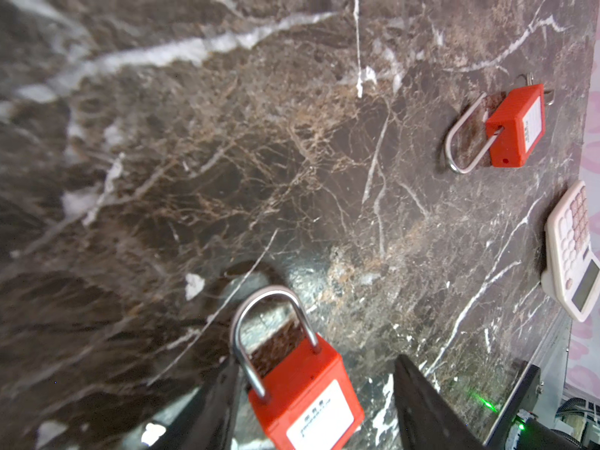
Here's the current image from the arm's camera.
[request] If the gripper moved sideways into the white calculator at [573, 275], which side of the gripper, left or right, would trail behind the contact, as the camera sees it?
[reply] Left
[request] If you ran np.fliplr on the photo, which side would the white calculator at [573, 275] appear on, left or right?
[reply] Left
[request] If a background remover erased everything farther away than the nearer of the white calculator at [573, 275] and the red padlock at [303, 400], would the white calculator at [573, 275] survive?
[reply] No
